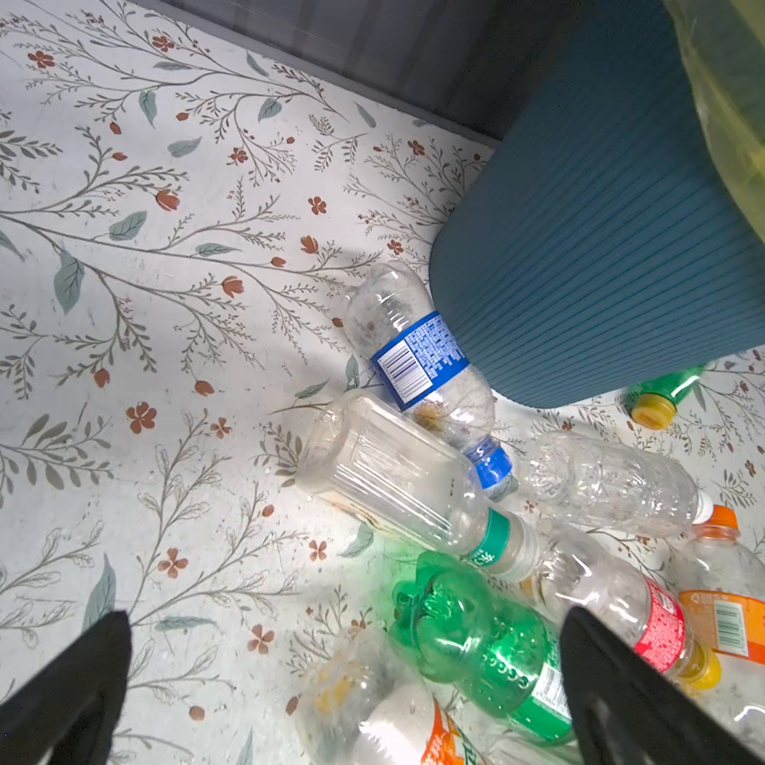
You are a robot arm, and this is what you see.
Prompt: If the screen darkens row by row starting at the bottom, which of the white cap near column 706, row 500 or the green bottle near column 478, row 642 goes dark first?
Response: The green bottle

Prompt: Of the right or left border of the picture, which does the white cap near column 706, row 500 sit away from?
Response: Left

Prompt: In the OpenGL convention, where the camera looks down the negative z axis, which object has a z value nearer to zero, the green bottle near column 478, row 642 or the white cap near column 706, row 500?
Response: The green bottle

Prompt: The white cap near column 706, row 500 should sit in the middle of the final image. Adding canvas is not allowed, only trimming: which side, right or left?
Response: Left

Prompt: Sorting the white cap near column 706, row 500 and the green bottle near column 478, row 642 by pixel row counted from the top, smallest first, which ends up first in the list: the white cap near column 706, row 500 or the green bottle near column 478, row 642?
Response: The white cap

